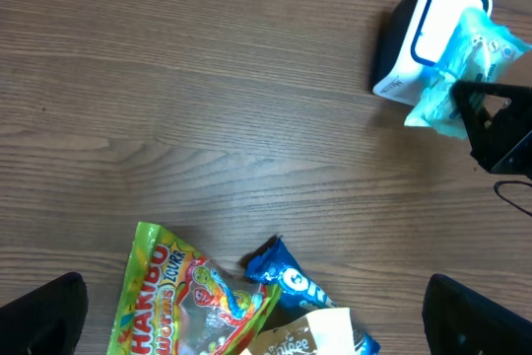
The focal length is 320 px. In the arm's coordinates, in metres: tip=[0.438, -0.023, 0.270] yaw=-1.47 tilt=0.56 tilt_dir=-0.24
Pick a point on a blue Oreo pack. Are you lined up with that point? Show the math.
Blue Oreo pack: pixel (274, 267)
Going straight down, the gripper lands at: (199, 222)
Error right in the image ~ 0.080 m
Error up in the image ~ -0.046 m
Image right, in the arm's axes = (cos(yaw), sin(yaw)) = (cos(-1.47), sin(-1.47)) = (0.101, -0.995)
Image up, in the arm's axes = (-sin(yaw), cos(yaw)) = (0.995, 0.101)
Move = error right * image right + error up * image up = 0.080 * (0.101, -0.995) + (-0.046) * (0.995, 0.101) = (-0.038, -0.084) m
Target = tip + move = (0.438, -0.023) + (-0.038, -0.084) = (0.400, -0.107) m
Distance to move = sqrt((-0.038)**2 + (-0.084)**2) = 0.092 m
Lined up (within 0.02 m)? 0.092 >= 0.02, so no
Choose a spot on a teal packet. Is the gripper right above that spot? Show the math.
Teal packet: pixel (484, 48)
Going straight down, the gripper lands at: (199, 222)
Error right in the image ~ 0.260 m
Error up in the image ~ 0.176 m
Image right, in the arm's axes = (cos(yaw), sin(yaw)) = (cos(-1.47), sin(-1.47)) = (0.101, -0.995)
Image up, in the arm's axes = (-sin(yaw), cos(yaw)) = (0.995, 0.101)
Move = error right * image right + error up * image up = 0.260 * (0.101, -0.995) + 0.176 * (0.995, 0.101) = (0.201, -0.241) m
Target = tip + move = (0.438, -0.023) + (0.201, -0.241) = (0.639, -0.264) m
Distance to move = sqrt(0.201**2 + (-0.241)**2) = 0.314 m
Lined up (within 0.02 m)? 0.314 >= 0.02, so no
